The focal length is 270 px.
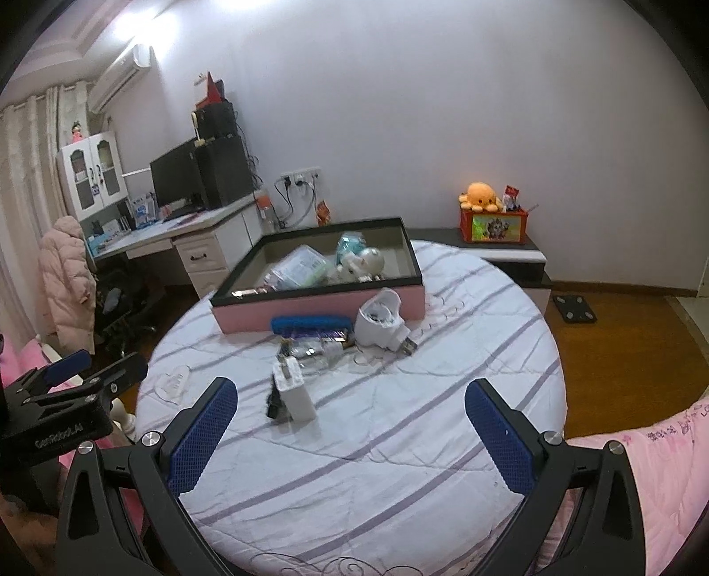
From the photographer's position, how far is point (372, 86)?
1.04 metres

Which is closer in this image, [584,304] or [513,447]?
[513,447]

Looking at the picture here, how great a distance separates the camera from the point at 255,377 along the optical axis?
0.28 m

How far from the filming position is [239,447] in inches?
8.32

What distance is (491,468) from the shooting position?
0.16m

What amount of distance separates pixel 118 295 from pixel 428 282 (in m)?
2.01

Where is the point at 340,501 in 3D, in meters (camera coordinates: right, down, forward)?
(-0.006, 0.145, 0.163)

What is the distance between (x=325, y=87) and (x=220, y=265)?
106.6 cm

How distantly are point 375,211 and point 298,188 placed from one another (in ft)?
1.50

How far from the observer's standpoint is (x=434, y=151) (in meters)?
1.18

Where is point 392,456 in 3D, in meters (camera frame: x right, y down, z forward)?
(0.034, 0.120, 0.189)

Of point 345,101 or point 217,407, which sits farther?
point 345,101

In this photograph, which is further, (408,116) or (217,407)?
(408,116)

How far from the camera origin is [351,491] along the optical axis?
0.557ft

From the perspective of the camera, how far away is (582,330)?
1.07m

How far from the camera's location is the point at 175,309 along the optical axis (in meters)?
1.97

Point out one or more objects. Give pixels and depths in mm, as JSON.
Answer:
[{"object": "white charger block", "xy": [294, 394], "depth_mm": 216}, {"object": "bed", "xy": [399, 443], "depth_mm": 198}, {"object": "pink box", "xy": [319, 305], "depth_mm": 327}]

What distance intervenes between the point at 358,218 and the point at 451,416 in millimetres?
1396
